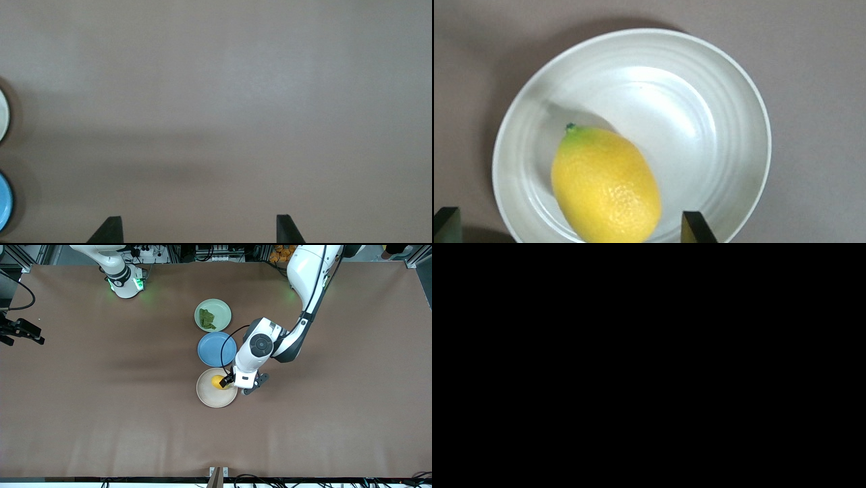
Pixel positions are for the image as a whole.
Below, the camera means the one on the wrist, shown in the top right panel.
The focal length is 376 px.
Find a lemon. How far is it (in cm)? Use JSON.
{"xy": [604, 187], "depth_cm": 21.1}
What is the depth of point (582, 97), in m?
0.251
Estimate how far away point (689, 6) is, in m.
0.256
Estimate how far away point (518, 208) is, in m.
0.255
